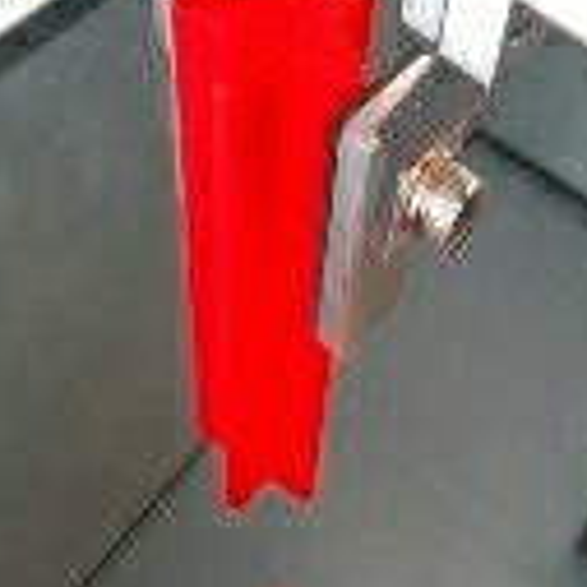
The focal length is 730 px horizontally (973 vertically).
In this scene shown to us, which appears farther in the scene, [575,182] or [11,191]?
[575,182]

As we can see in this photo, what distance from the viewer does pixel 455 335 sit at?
1.764 ft

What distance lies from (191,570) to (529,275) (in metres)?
0.313

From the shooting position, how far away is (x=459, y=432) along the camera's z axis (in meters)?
0.493

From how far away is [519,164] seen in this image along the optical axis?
2.116 feet

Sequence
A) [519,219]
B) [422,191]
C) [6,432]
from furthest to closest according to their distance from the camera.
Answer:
[519,219]
[6,432]
[422,191]

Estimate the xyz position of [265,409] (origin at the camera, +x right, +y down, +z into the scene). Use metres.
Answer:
(-0.007, 0.021, 0.172)

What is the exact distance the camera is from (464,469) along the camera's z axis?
477 millimetres

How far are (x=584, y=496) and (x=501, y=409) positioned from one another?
0.222 ft

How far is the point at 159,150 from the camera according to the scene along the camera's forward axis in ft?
1.515

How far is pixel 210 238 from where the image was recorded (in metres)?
0.147

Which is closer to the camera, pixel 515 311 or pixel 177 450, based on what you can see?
pixel 177 450

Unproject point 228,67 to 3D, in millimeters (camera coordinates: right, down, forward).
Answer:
(-11, -29, 125)

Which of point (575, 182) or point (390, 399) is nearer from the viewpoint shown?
point (390, 399)

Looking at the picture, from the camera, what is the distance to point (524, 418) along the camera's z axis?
0.502m

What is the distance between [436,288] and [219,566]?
23.7cm

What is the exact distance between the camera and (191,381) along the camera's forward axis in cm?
46.6

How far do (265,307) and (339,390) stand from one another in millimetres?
357

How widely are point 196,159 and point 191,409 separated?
33.4 cm

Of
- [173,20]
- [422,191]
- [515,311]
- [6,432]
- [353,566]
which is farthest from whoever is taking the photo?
[515,311]

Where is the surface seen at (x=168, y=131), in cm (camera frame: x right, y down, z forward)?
(-8.0, -7.7, 46.6)

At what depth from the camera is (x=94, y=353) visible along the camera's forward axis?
0.426 meters

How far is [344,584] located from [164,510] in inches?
4.62
